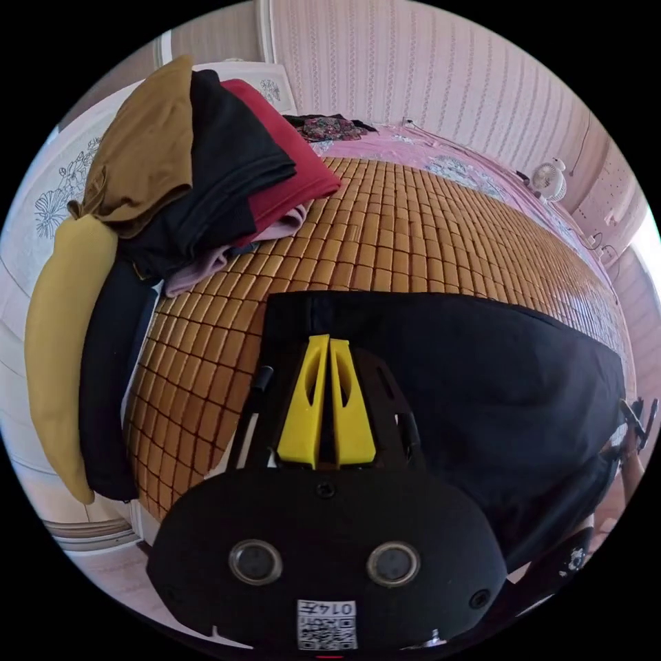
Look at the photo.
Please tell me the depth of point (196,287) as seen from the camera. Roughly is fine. 23 centimeters
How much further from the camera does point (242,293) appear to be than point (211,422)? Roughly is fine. 6 centimeters
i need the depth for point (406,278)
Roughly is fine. 23 centimeters
